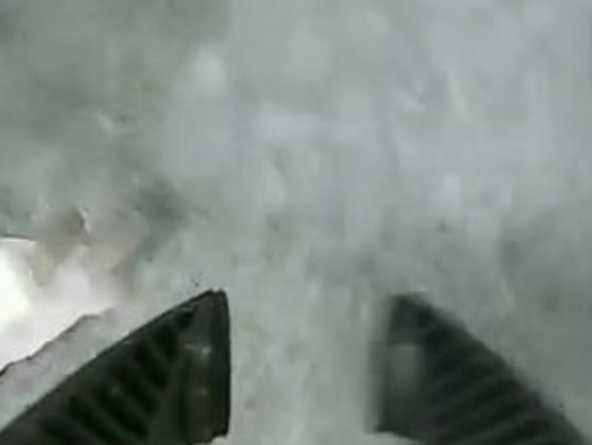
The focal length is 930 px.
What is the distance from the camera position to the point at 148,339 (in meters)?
0.119

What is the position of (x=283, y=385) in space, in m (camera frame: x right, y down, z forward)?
(-0.002, 0.031, 0.181)

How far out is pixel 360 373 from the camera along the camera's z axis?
182 mm

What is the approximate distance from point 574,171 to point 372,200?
0.039 m

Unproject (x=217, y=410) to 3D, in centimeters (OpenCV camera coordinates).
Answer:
(-1.0, 2.5, 12.4)

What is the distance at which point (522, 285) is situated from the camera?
18.1cm

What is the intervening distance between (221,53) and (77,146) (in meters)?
0.031

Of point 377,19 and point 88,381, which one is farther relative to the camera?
point 377,19

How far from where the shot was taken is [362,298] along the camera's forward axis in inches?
7.06

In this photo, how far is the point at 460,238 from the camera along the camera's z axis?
179mm

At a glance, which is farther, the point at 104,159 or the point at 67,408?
the point at 104,159

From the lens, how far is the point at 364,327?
0.592 feet

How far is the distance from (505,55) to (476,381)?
8.0 cm

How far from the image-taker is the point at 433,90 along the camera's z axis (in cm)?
17.3

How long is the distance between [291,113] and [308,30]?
15mm

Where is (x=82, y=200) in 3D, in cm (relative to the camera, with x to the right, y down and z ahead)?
(-3.9, -0.4, 17.2)

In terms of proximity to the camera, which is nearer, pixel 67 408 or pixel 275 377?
pixel 67 408

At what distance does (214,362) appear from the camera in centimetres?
12.1

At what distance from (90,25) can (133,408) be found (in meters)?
0.084

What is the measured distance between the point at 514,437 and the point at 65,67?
0.345ft

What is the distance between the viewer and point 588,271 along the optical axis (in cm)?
18.2
